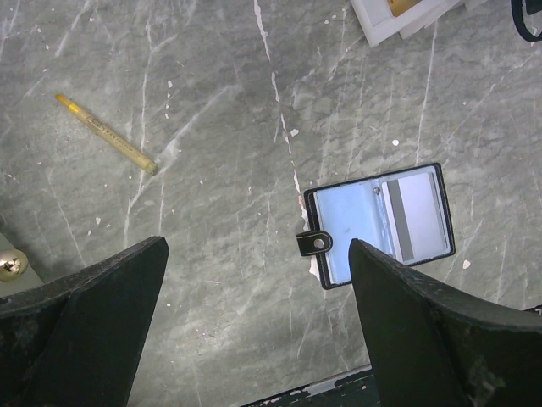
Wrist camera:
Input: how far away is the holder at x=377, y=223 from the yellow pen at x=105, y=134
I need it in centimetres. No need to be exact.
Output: Around 28cm.
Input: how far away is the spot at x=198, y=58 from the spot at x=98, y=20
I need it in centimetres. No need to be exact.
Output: Around 10cm.
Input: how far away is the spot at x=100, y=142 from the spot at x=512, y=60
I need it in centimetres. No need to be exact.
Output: Around 46cm.
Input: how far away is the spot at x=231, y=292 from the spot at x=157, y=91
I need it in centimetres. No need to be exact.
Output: Around 21cm.
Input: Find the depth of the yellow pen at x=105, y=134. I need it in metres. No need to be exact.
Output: Around 0.30m.
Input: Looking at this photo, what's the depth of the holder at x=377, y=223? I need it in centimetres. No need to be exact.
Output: Around 34cm.
